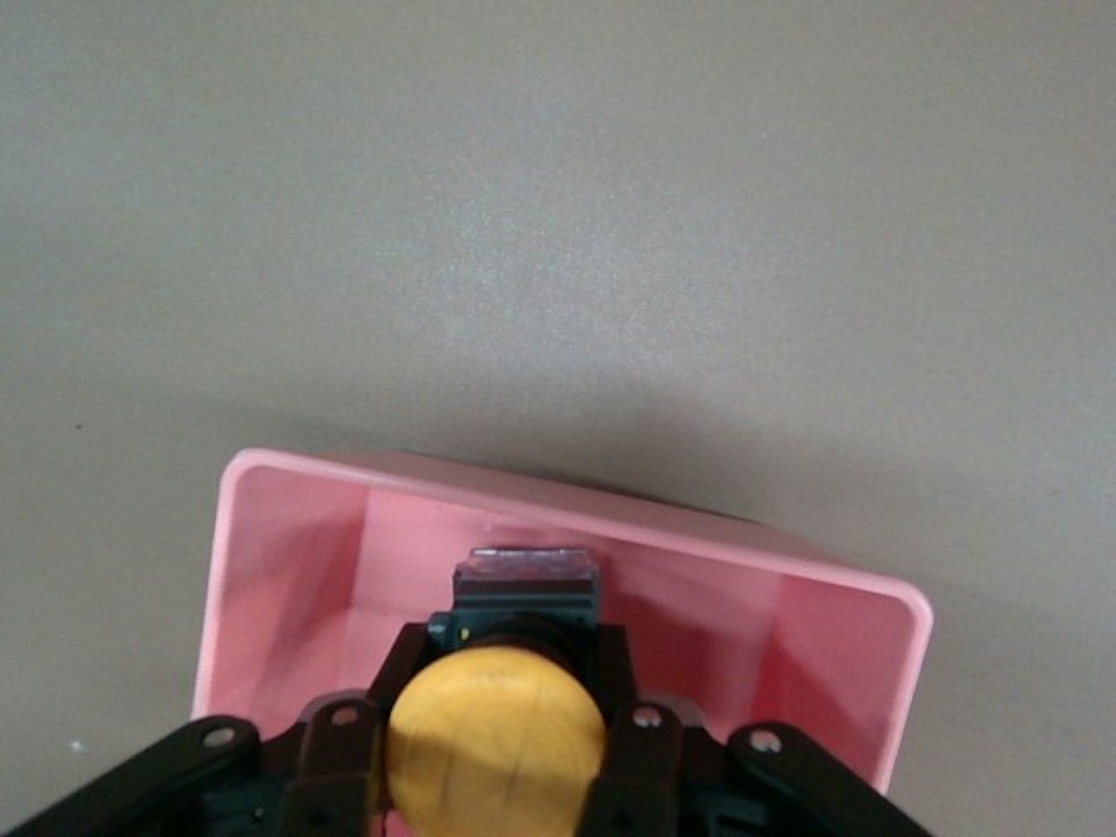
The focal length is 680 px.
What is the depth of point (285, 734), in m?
0.120
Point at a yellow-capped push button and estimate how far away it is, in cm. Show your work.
Position in the image: (494, 728)
Opposite edges: (387, 741), (604, 741)
Size in pixels = 604 - 387 = 217 px
True size ~ 3.7 cm
Distance from the camera = focal length * true size / size in pixels = 680 * 3.7 / 217 = 11.6 cm
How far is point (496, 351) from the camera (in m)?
0.203
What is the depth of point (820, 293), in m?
0.196
